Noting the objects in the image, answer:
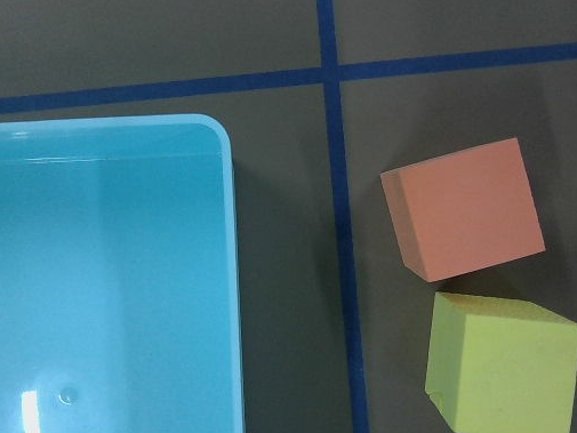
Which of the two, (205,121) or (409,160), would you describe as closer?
(205,121)

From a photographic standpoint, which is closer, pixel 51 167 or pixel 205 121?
pixel 205 121

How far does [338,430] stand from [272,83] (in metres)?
0.224

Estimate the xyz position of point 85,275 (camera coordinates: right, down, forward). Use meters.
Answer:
(-0.129, 0.038, 0.334)

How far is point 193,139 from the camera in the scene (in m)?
0.282

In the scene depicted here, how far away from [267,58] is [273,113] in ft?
0.111

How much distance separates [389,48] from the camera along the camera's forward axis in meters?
0.327

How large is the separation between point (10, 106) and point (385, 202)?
245 millimetres

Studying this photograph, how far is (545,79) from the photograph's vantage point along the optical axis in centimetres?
32.8

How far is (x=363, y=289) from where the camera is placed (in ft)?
1.105

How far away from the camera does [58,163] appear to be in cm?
33.0

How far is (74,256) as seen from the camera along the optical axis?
33.3 cm

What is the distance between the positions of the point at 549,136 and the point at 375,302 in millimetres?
148

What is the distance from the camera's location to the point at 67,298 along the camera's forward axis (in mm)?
335

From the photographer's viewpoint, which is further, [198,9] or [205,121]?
[198,9]

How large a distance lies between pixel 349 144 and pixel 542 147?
0.388ft

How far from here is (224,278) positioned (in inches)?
13.19

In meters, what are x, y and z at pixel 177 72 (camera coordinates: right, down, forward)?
(-0.069, -0.090, 0.328)

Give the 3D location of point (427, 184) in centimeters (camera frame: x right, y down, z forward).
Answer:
(7.2, -1.6, 27.5)

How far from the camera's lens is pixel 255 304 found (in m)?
0.337

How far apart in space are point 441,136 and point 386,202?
0.173 feet
